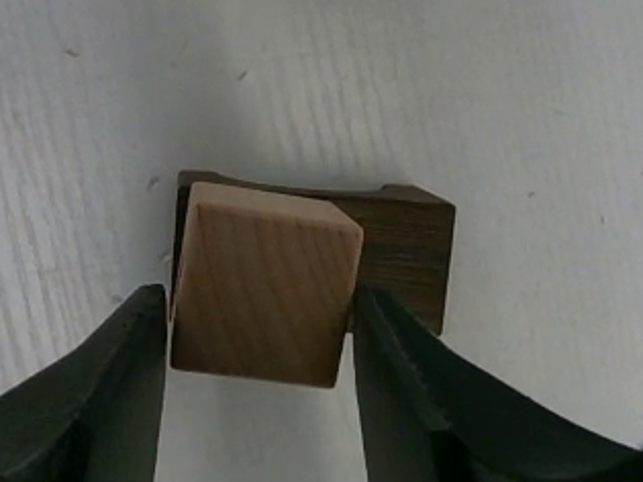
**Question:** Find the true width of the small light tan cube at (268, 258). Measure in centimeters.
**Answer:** Close to 2.9 cm.

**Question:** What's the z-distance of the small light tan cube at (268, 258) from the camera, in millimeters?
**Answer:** Depth: 134 mm.

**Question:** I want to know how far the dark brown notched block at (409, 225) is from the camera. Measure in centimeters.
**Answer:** The dark brown notched block at (409, 225) sits about 17.2 cm away.

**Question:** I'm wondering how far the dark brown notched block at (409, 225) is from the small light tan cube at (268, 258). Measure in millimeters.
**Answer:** I'd say 48 mm.

